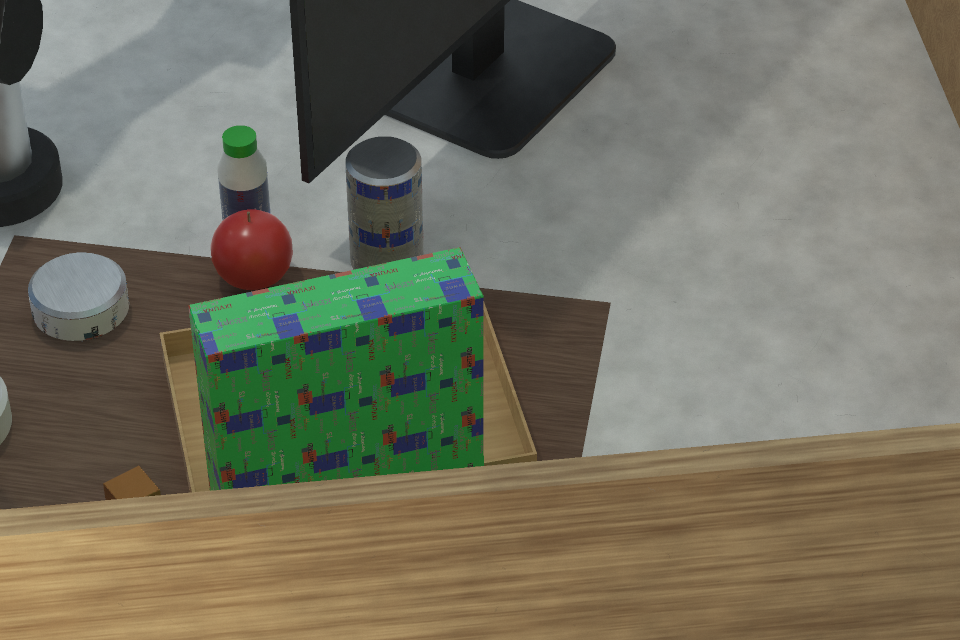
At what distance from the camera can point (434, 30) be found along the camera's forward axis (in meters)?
2.21

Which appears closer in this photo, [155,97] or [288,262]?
[288,262]

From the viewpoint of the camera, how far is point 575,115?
2311 mm

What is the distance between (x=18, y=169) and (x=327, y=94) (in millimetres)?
313

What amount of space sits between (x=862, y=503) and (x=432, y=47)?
3.076 feet

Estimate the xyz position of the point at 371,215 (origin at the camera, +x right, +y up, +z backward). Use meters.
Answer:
(-0.094, 0.090, -2.078)

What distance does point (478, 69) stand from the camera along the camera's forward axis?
233.5 cm

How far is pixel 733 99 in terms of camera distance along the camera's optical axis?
2.33m

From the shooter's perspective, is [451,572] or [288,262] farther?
[288,262]

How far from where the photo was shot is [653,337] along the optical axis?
2.09 meters

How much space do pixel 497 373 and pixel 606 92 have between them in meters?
0.41

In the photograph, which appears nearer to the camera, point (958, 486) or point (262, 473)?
point (958, 486)

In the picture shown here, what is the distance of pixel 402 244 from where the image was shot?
6.904ft

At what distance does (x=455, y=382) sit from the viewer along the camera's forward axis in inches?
68.74

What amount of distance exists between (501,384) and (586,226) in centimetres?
22.2

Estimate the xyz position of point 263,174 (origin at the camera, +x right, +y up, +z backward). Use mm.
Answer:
(-192, 129, -2132)

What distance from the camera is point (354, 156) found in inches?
81.70
